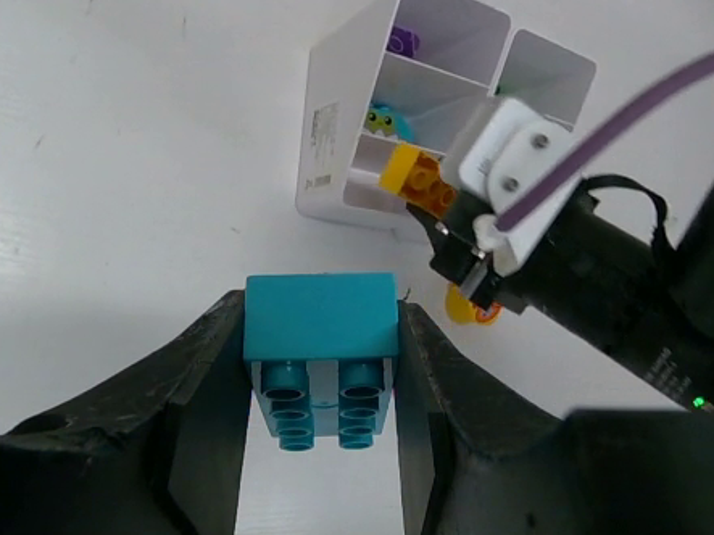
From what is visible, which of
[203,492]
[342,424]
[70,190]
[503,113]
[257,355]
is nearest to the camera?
[203,492]

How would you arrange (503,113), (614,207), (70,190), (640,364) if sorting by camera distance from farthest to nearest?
(614,207) > (70,190) > (640,364) > (503,113)

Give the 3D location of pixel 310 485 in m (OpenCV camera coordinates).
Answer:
(-0.036, 0.169, 0.497)

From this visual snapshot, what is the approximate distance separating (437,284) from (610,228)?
27.2 centimetres

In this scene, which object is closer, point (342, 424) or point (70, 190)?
point (342, 424)

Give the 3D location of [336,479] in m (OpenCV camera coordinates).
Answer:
(-0.017, 0.168, 0.510)

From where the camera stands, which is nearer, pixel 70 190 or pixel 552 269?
pixel 552 269

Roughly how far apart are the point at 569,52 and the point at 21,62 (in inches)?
15.31

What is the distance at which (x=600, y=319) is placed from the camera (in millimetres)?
296

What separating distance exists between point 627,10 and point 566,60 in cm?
33.2

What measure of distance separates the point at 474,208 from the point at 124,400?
0.625 ft

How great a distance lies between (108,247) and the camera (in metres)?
0.42

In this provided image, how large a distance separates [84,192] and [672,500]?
43.1 cm

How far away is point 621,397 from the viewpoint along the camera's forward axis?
71.2 cm

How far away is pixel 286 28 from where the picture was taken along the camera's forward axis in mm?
494

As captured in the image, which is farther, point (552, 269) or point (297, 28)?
point (297, 28)

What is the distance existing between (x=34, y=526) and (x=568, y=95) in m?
0.53

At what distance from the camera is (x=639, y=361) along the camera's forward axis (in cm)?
29.1

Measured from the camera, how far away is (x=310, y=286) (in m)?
0.14

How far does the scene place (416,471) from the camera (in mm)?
95

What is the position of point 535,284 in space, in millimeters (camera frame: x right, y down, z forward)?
(87, 8, 308)

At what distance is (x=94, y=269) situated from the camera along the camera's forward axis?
1.358 feet

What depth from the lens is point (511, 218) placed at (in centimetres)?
23.7
